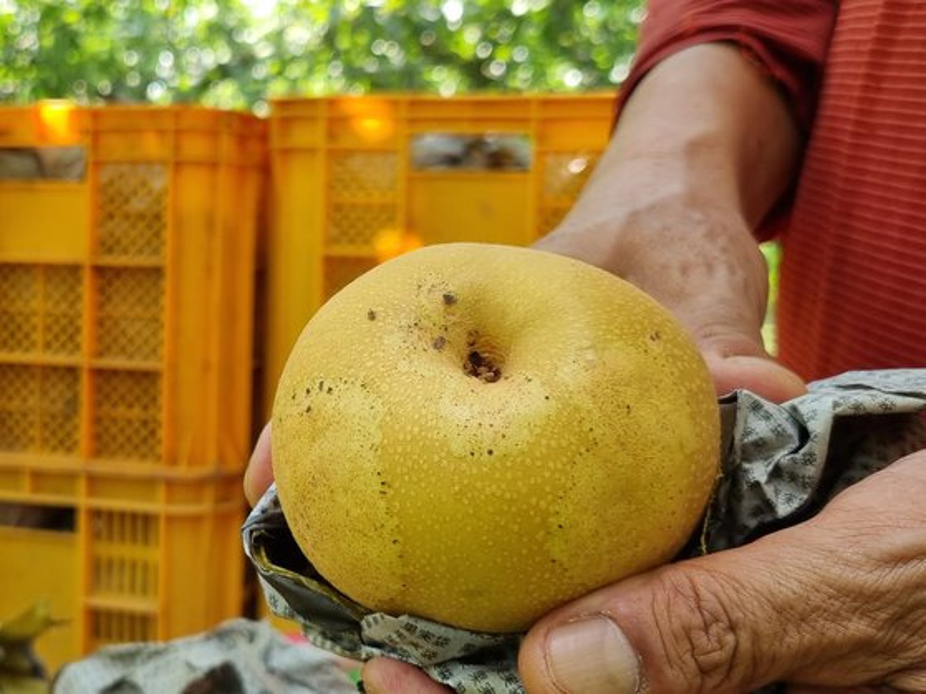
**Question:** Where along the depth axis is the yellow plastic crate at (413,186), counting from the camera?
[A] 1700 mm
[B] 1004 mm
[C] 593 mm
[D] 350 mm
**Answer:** A

